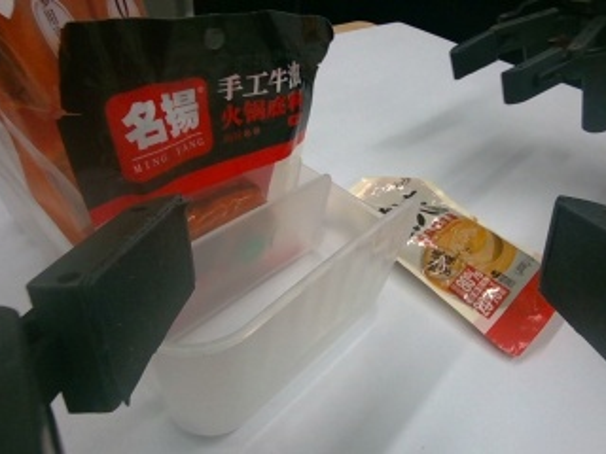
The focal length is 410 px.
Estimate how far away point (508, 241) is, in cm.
30.7
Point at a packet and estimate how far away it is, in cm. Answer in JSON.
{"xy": [470, 265], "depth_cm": 25.8}
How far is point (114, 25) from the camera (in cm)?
12.7
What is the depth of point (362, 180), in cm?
32.4
